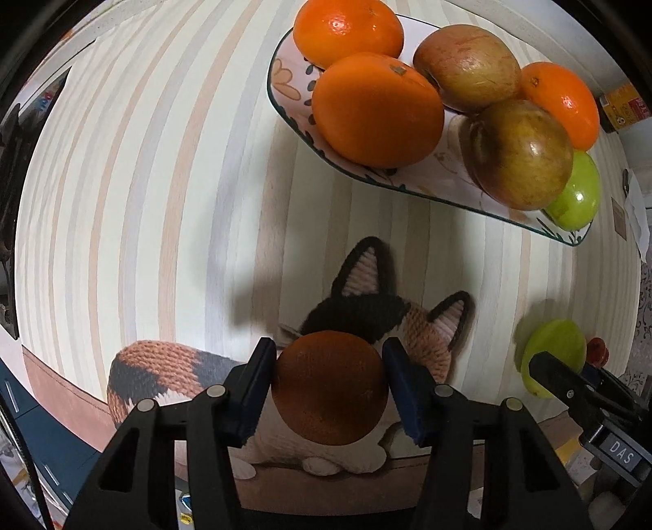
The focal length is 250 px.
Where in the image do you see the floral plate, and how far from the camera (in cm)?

(284, 77), 10.3 centimeters

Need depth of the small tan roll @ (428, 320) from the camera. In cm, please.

I don't see any small tan roll in this image.

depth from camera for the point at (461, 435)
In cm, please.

It's 5.1 centimeters away.

